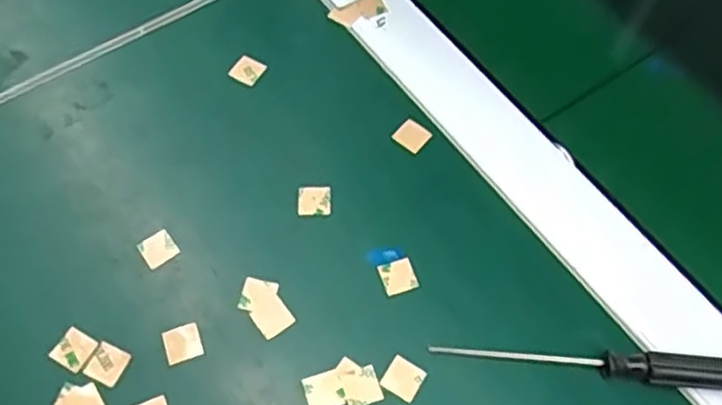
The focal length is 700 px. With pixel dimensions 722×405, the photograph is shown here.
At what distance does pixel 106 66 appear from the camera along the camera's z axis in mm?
378

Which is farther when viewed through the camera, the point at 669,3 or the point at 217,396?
the point at 669,3

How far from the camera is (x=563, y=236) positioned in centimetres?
39.7

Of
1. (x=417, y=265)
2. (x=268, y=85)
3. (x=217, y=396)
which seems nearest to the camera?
(x=217, y=396)

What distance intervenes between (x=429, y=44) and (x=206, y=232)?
0.548 feet

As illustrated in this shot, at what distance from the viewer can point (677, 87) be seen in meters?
0.392

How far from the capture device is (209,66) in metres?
0.378

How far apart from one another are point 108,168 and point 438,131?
6.52 inches

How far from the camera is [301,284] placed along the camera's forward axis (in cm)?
32.3

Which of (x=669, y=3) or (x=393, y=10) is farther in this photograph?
(x=669, y=3)

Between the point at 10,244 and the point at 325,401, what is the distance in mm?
167

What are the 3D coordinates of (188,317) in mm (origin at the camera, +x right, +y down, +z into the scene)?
(-77, 51, 313)

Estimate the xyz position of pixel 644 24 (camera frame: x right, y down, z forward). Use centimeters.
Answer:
(32.9, -20.6, 81.7)

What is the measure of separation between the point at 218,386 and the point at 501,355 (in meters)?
0.123

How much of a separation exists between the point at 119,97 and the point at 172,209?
0.076 m

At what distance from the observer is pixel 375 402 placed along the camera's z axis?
0.978ft

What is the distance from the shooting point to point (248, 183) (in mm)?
344

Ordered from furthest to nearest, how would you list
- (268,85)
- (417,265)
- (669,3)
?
(669,3) > (268,85) > (417,265)

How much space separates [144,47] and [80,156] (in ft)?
0.247

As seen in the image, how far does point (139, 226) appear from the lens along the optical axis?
13.05 inches

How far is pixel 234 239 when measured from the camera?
330 mm

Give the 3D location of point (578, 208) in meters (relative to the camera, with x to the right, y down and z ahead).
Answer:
(0.124, 0.004, 0.402)
